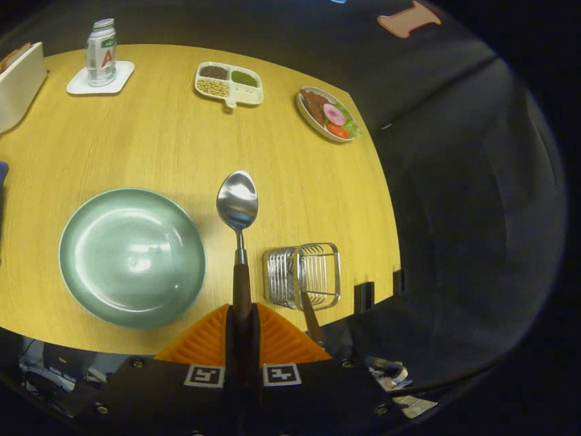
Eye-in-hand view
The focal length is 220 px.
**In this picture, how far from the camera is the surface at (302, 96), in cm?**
50.6

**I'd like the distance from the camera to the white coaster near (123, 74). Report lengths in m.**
0.253

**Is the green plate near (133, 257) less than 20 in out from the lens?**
Yes

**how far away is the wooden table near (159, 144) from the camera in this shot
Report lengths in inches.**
11.7

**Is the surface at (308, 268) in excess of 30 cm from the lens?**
Yes

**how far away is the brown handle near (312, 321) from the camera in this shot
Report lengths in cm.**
22.6

